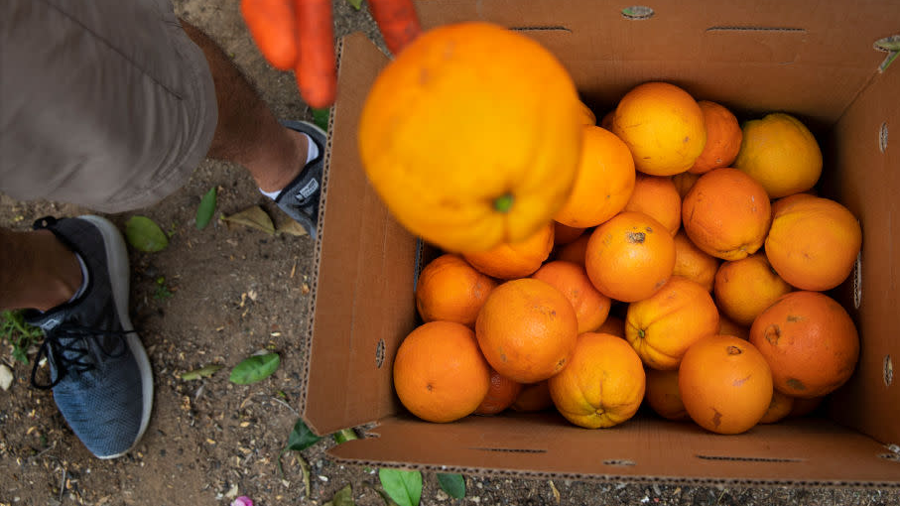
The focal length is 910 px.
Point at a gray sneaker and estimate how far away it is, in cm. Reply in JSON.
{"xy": [95, 343], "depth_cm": 97.2}
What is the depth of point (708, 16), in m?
0.725
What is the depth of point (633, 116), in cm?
77.0
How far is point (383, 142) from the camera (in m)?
0.487
